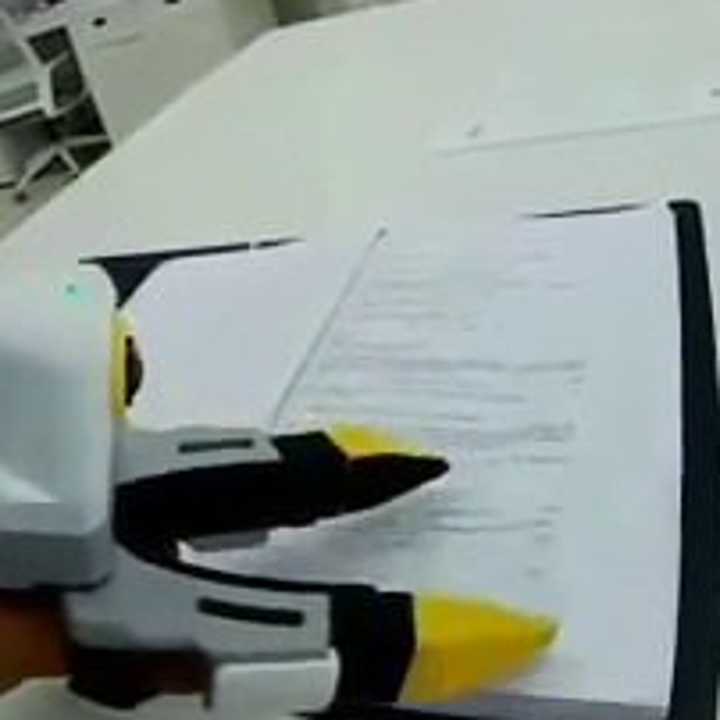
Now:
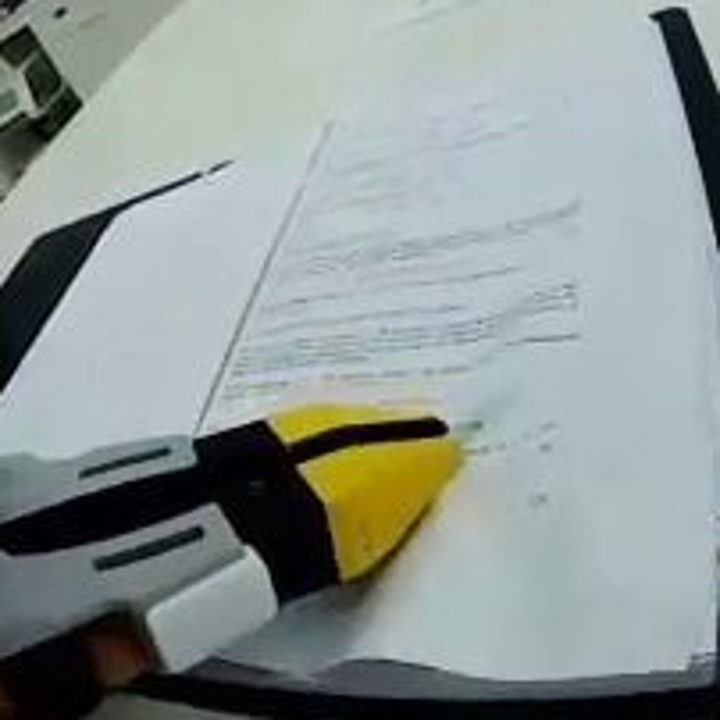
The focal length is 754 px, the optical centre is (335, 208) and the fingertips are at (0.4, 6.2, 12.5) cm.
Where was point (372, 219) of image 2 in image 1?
[410, 332]
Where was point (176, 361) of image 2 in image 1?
[221, 415]
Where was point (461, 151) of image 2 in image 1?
[491, 291]
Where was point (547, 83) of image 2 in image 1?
[572, 247]
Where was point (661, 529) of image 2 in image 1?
[625, 611]
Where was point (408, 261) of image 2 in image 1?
[436, 375]
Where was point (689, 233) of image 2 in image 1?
[665, 406]
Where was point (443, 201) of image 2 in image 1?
[472, 331]
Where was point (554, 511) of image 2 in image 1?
[544, 582]
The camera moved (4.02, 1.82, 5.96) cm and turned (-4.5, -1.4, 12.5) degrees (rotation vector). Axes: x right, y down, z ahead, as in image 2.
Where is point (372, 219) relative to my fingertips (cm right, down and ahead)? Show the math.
Same point in image 1: (410, 332)
Lens distortion: small
With the camera's turn undone = (410, 332) rotated by (4.5, 1.4, -12.5) degrees = (446, 252)
Disparity in x = 446 - 372 = 74 px
Pixels from centre = 446 - 335 = 111 px
Depth = (focal length * move right - pixels from centre * move ahead) / disparity = (754 * 4.02 - 111 * 5.96) / 74 = (3031.08 - 661.56) / 74 = 2369.52 / 74 = 32.0 cm
Right of the camera = (x - centre x) * depth / focal length = (372 - 335) * 32.0 / 754 = 1.6 cm
Down from the camera = (y - centre y) * depth / focal length = (219 - 208) * 32.0 / 754 = 0.5 cm
From the fingertips = (right, down, depth) - fingertips = (1.6, 0.5, 32.0) - (0.4, 6.2, 12.5) = (1.2, -5.7, 19.5) cm
Between the fingers? no
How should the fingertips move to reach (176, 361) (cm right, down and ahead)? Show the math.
Same point in image 1: (221, 415)
Lens distortion: small
With the camera's turn undone = (221, 415) rotated by (4.5, 1.4, -12.5) degrees = (282, 370)
Disparity in x = 282 - 176 = 106 px
Pixels from centre = 282 - 335 = -53 px
Depth = (focal length * move right - pixels from centre * move ahead) / disparity = (754 * 4.02 - (-53) * 5.96) / 106 = (3031.08 - (-315.88)) / 106 = 3346.96 / 106 = 31.6 cm
Right of the camera: about -6.9 cm
Down from the camera: about 6.6 cm
From the fingertips = (right, down, depth) - fingertips = (-6.9, 6.6, 31.6) - (0.4, 6.2, 12.5) = (-7.3, 0.4, 19.1) cm
Between the fingers? no
